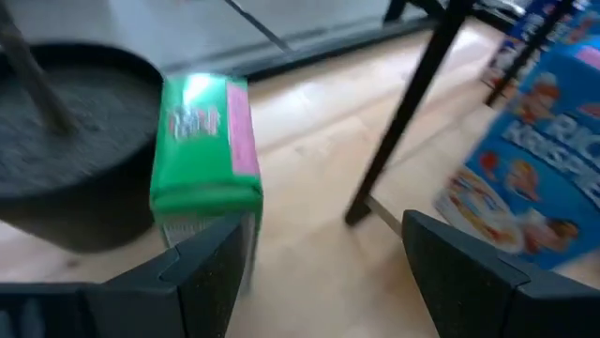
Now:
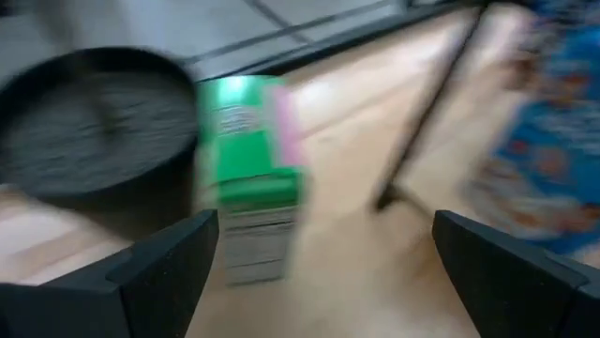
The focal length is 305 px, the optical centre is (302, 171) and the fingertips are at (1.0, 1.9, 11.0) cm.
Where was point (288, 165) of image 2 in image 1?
[244, 174]
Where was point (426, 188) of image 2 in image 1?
[399, 201]
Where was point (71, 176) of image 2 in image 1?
[10, 178]
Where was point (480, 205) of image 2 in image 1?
[451, 219]
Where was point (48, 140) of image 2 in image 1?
out of view
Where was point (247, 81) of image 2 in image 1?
[209, 79]
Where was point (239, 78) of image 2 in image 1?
[203, 76]
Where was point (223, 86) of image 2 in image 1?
[185, 84]
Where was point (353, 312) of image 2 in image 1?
[323, 329]
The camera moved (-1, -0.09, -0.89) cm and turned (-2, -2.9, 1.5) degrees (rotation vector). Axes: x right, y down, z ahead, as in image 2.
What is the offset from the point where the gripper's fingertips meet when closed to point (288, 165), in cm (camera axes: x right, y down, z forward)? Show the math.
In image 1: (244, 174)
Lens distortion: small
Corrected for the turn = (244, 174) rotated by (2, 2.9, -1.5) degrees = (260, 165)
Shift in x = 260 - 288 = -28 px
Pixels from centre = 260 - 302 = -42 px
Depth = (focal length · move right - pixels from centre · move ahead) / shift = (305 · (-1) - (-42) · (-0.89)) / (-28) = (-305 - 37.38) / (-28) = -342.38 / (-28) = 12.2 cm
Right of the camera = (x - centre x) · depth / focal length = (288 - 302) · 12.2 / 305 = -0.6 cm
Down from the camera = (y - centre y) · depth / focal length = (165 - 171) · 12.2 / 305 = -0.2 cm
From the fingertips = (right, down, depth) - fingertips = (-0.6, -0.2, 12.2) - (1.0, 1.9, 11.0) = (-1.6, -2.1, 1.2) cm
If I closed now, would that point be between the fingertips? no
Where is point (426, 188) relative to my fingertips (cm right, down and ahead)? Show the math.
In image 1: (399, 201)
Lens distortion: small
Corrected for the turn = (399, 201) rotated by (2, 2.9, -1.5) degrees = (417, 188)
Shift in x = 417 - 426 = -9 px, too small to triangulate
Depth by eye ≈ 22.5 cm
Right of the camera = (x - centre x) · depth / focal length = (426 - 302) · 22.5 / 305 = 9.1 cm
Down from the camera = (y - centre y) · depth / focal length = (188 - 171) · 22.5 / 305 = 1.3 cm
From the fingertips = (right, down, depth) - fingertips = (9.1, 1.3, 22.5) - (1.0, 1.9, 11.0) = (8.1, -0.6, 11.5) cm
If I closed now, would that point be between the fingertips? no
